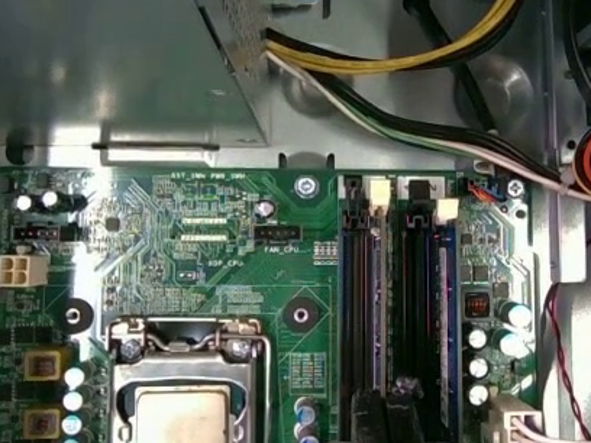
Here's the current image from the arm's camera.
Query: Would the CPU socket at <184, 416> be more than 30cm from the camera in this shot?
Result: No.
Query: Would the green motherboard at <219, 228> be more than 12cm from the camera in this shot?
Result: Yes.
Query: Would the spot at <220, 26> be more than 20cm from the camera in this shot?
Result: No.
Query: Would the spot at <125, 340> be more than 9cm from the camera in this shot?
Result: Yes.
